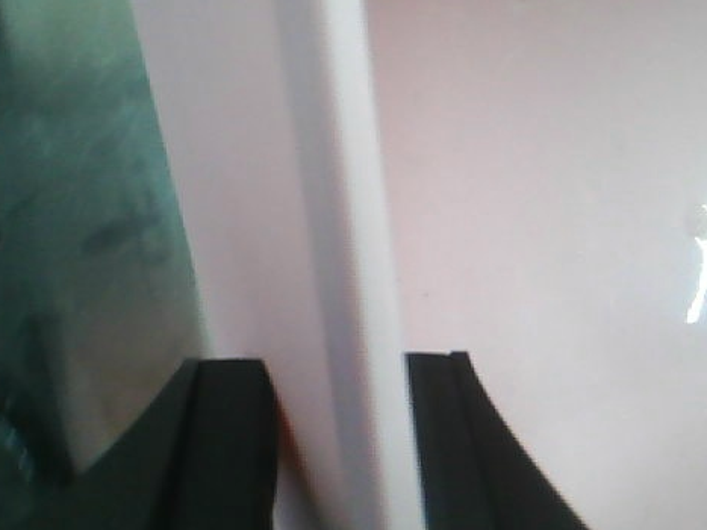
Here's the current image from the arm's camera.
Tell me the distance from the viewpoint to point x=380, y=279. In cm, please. about 7.7 cm
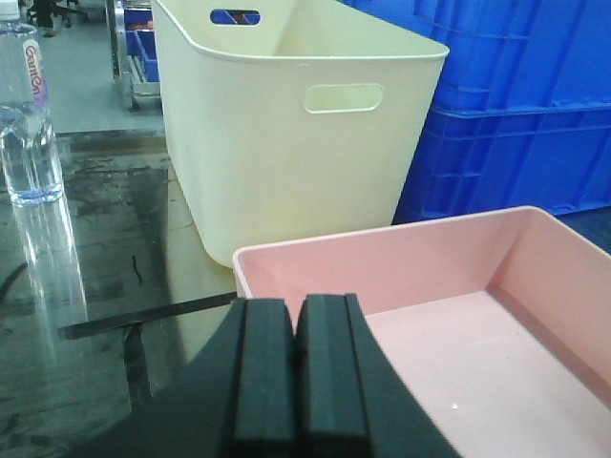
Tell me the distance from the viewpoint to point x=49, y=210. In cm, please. about 57.2 cm
